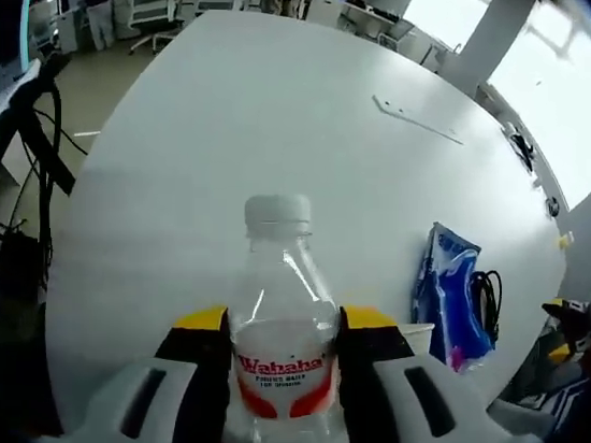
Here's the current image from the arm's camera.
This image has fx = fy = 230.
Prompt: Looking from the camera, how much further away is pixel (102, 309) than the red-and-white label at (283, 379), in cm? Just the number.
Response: 5.0

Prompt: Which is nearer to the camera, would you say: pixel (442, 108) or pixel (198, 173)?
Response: pixel (198, 173)

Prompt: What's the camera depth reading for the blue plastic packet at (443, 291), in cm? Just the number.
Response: 19.6

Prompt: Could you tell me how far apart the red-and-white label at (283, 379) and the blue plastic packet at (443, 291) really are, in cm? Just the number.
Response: 20.0

